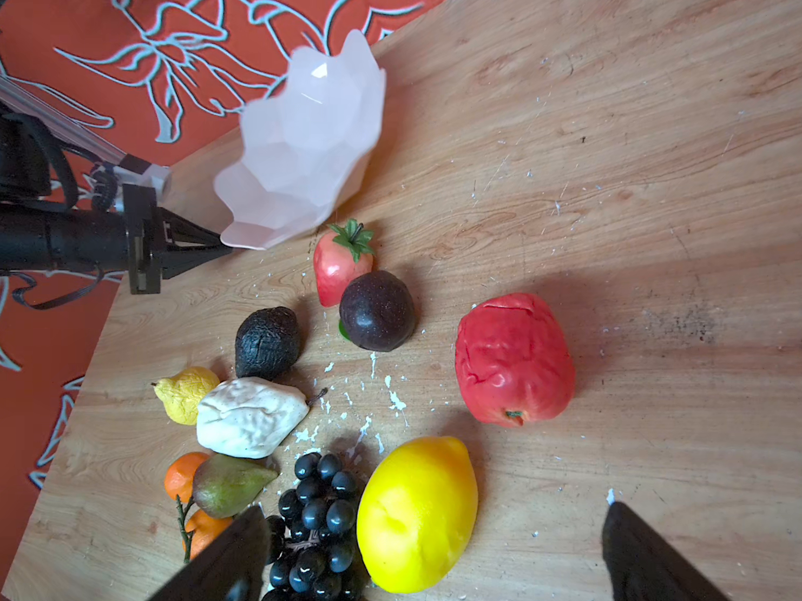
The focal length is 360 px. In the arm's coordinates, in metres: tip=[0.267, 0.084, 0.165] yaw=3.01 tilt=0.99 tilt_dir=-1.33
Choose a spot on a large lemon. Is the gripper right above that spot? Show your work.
Large lemon: pixel (418, 510)
Going straight down, the gripper lands at: (566, 509)
Error right in the image ≈ -0.067 m
Error up in the image ≈ -0.001 m
Image right, in the arm's axes = (cos(yaw), sin(yaw)) = (cos(3.01), sin(3.01)) = (-0.991, 0.131)
Image up, in the arm's axes = (-sin(yaw), cos(yaw)) = (-0.131, -0.991)
Move = error right × image right + error up × image up = -0.067 × (-0.991, 0.131) + (-0.001) × (-0.131, -0.991) = (0.067, -0.008) m
Goal = tip + move = (0.267, 0.084) + (0.067, -0.008) = (0.334, 0.076) m
Distance to move = √(0.067² + (-0.008)²) = 0.067 m
Lined up (within 0.02 m)? 0.067 ≥ 0.02, so no
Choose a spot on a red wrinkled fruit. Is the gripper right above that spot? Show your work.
Red wrinkled fruit: pixel (515, 368)
Going straight down, the gripper lands at: (566, 509)
Error right in the image ≈ -0.002 m
Error up in the image ≈ 0.062 m
Image right, in the arm's axes = (cos(yaw), sin(yaw)) = (cos(3.01), sin(3.01)) = (-0.991, 0.131)
Image up, in the arm's axes = (-sin(yaw), cos(yaw)) = (-0.131, -0.991)
Move = error right × image right + error up × image up = -0.002 × (-0.991, 0.131) + 0.062 × (-0.131, -0.991) = (-0.006, -0.062) m
Goal = tip + move = (0.267, 0.084) + (-0.006, -0.062) = (0.261, 0.022) m
Distance to move = √((-0.006)² + (-0.062)²) = 0.062 m
Lined up (within 0.02 m)? 0.062 ≥ 0.02, so no
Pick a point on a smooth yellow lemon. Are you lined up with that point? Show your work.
Smooth yellow lemon: pixel (179, 390)
Going straight down, the gripper lands at: (566, 509)
Error right in the image ≈ -0.370 m
Error up in the image ≈ 0.098 m
Image right, in the arm's axes = (cos(yaw), sin(yaw)) = (cos(3.01), sin(3.01)) = (-0.991, 0.131)
Image up, in the arm's axes = (-sin(yaw), cos(yaw)) = (-0.131, -0.991)
Move = error right × image right + error up × image up = -0.370 × (-0.991, 0.131) + 0.098 × (-0.131, -0.991) = (0.354, -0.146) m
Goal = tip + move = (0.267, 0.084) + (0.354, -0.146) = (0.621, -0.062) m
Distance to move = √(0.354² + (-0.146)²) = 0.383 m
Lined up (within 0.02 m)? 0.383 ≥ 0.02, so no
